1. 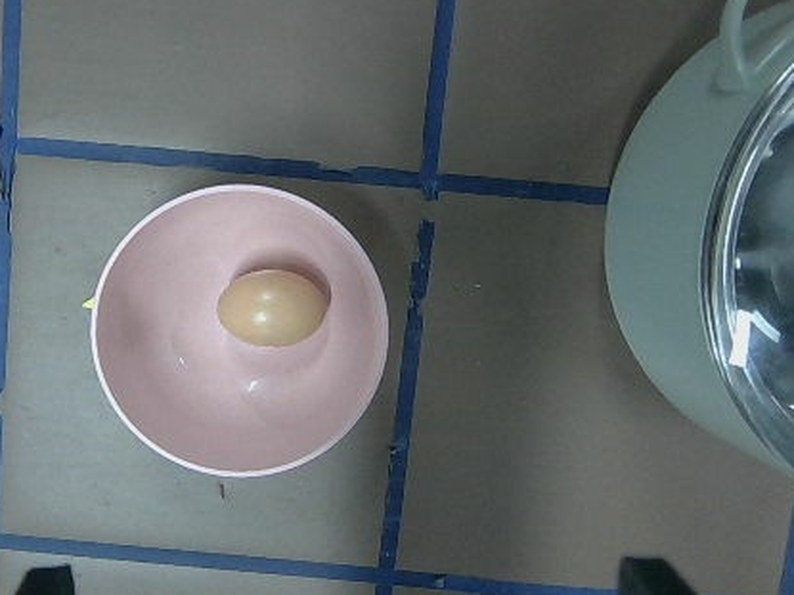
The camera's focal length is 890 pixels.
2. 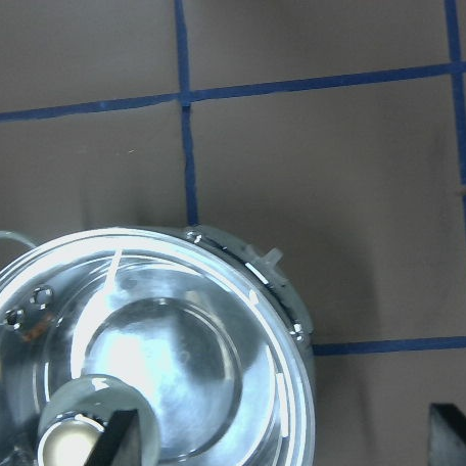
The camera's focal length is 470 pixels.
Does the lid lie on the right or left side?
left
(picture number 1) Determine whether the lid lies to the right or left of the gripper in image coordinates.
right
